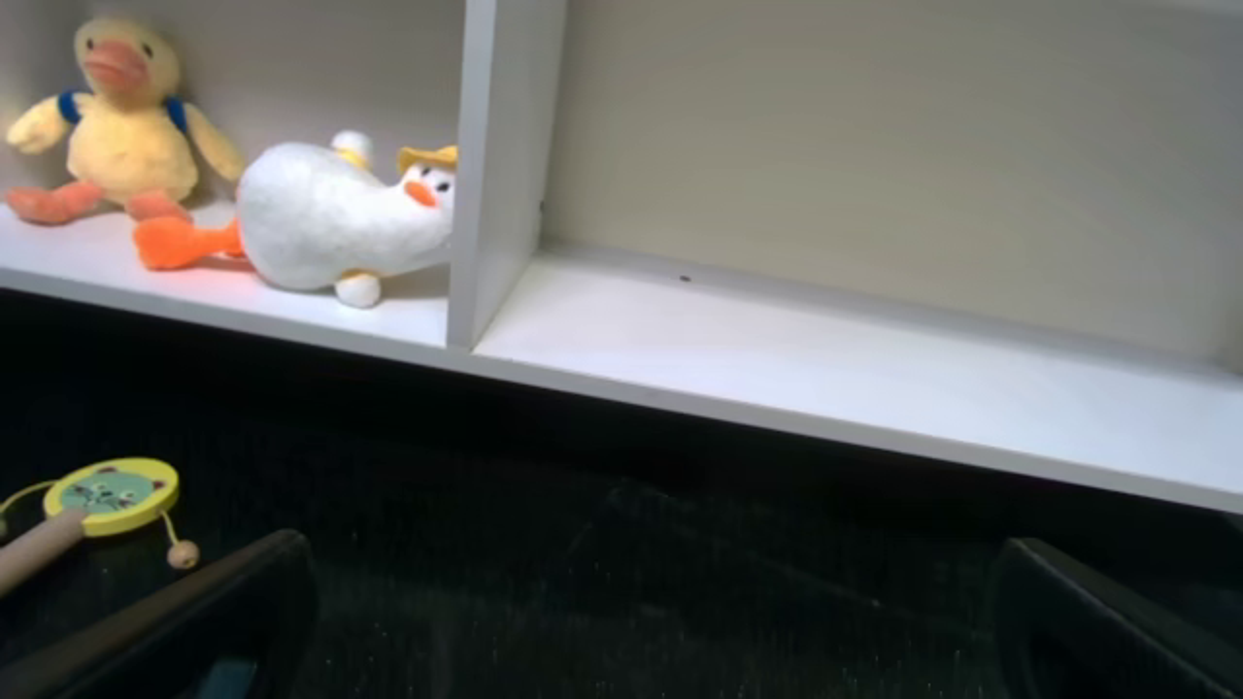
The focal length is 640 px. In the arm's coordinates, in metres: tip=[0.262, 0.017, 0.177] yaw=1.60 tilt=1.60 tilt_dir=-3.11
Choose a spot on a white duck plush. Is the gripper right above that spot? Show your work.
White duck plush: at (338, 232)
Where the gripper would land: below the picture
Error right in the picture ~ -0.139 m
Error up in the picture ~ 0.231 m
Picture right, in the arm's axes = (cos(yaw), sin(yaw)) = (cos(1.60), sin(1.60)) = (-0.029, 1.000)
Picture up, in the arm's axes = (-sin(yaw), cos(yaw)) = (-1.000, -0.029)
Move = error right * picture right + error up * picture up = -0.139 * (-0.029, 1.000) + 0.231 * (-1.000, -0.029) = (-0.227, -0.146) m
Goal = tip + move = (0.262, 0.017) + (-0.227, -0.146) = (0.035, -0.129) m
Length of the move = sqrt((-0.227)**2 + (-0.146)**2) = 0.270 m
Lined up (within 0.02 m)? 0.270 >= 0.02, so no
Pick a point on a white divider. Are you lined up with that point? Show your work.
White divider: at (511, 65)
Where the gripper would land: below the picture
Error right in the picture ~ -0.060 m
Error up in the picture ~ 0.242 m
Picture right, in the arm's axes = (cos(yaw), sin(yaw)) = (cos(1.60), sin(1.60)) = (-0.029, 1.000)
Picture up, in the arm's axes = (-sin(yaw), cos(yaw)) = (-1.000, -0.029)
Move = error right * picture right + error up * picture up = -0.060 * (-0.029, 1.000) + 0.242 * (-1.000, -0.029) = (-0.240, -0.067) m
Goal = tip + move = (0.262, 0.017) + (-0.240, -0.067) = (0.022, -0.050) m
Length of the move = sqrt((-0.240)**2 + (-0.067)**2) = 0.249 m
Lined up (within 0.02 m)? 0.249 >= 0.02, so no
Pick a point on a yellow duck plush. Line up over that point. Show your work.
Yellow duck plush: at (131, 123)
Where the gripper would land: below the picture
Error right in the picture ~ -0.298 m
Error up in the picture ~ 0.320 m
Picture right, in the arm's axes = (cos(yaw), sin(yaw)) = (cos(1.60), sin(1.60)) = (-0.029, 1.000)
Picture up, in the arm's axes = (-sin(yaw), cos(yaw)) = (-1.000, -0.029)
Move = error right * picture right + error up * picture up = -0.298 * (-0.029, 1.000) + 0.320 * (-1.000, -0.029) = (-0.311, -0.307) m
Goal = tip + move = (0.262, 0.017) + (-0.311, -0.307) = (-0.049, -0.290) m
Length of the move = sqrt((-0.311)**2 + (-0.307)**2) = 0.437 m
Lined up before moving (within 0.02 m)? 0.437 >= 0.02, so no
